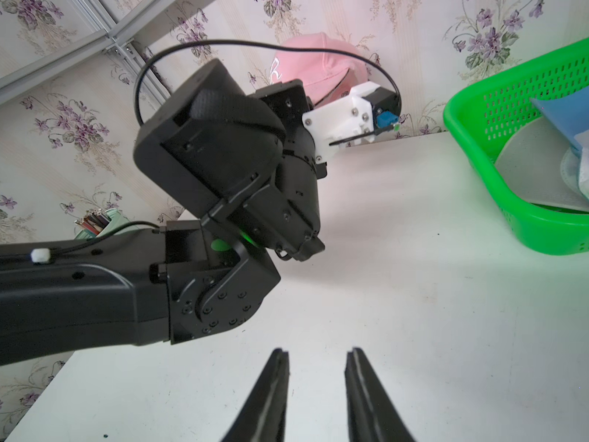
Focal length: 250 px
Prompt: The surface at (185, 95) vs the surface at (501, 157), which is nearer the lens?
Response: The surface at (185, 95).

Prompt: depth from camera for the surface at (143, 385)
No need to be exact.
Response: About 42 cm.

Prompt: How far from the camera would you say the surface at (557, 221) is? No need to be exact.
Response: About 19 cm.

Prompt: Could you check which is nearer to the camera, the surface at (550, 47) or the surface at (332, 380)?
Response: The surface at (332, 380).

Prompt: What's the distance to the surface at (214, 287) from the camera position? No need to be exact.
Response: About 17 cm.

